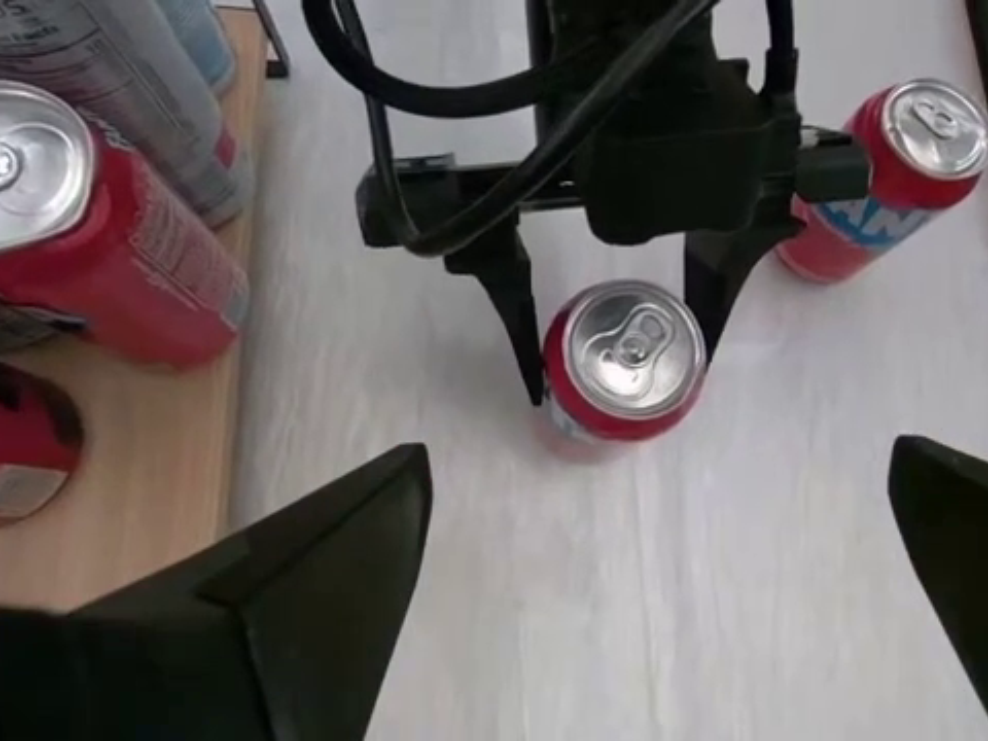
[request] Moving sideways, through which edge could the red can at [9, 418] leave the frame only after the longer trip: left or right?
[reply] right
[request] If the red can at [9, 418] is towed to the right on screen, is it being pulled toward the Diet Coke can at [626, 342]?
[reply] yes
